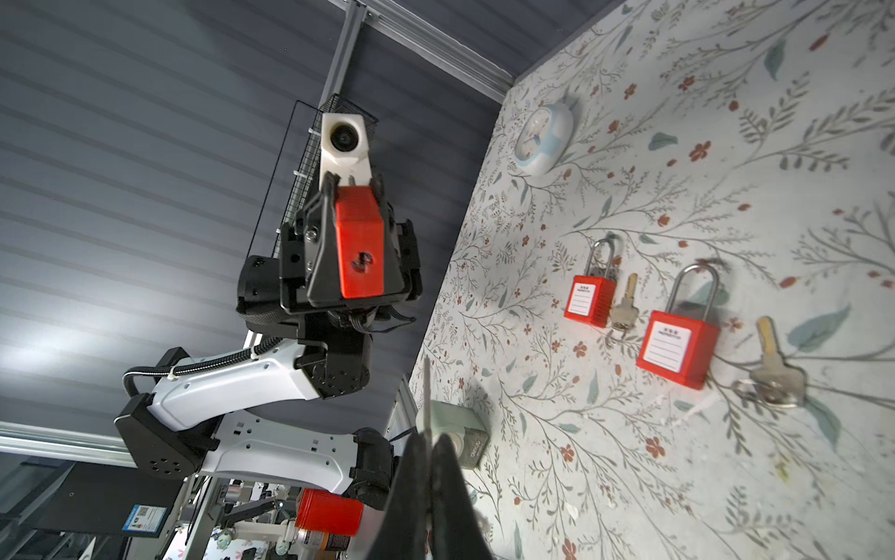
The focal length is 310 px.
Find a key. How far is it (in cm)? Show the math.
Pixel: (623, 313)
Opposite edges: (617, 329), (636, 285)
Size in pixels = sqrt((636 - 617)^2 + (329 - 285)^2) = 48 px
Physical size ≈ 4.3 cm
Depth = focal length * physical size / size in pixels = 310 * 4.3 / 48 = 27.8 cm
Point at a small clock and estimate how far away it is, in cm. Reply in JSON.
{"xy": [545, 135], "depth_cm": 45.2}
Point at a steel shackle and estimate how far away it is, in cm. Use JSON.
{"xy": [694, 267], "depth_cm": 24.2}
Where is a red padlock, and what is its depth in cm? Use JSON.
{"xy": [592, 292], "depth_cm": 31.3}
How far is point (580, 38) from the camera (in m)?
0.51
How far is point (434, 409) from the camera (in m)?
0.43
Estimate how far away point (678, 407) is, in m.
0.23
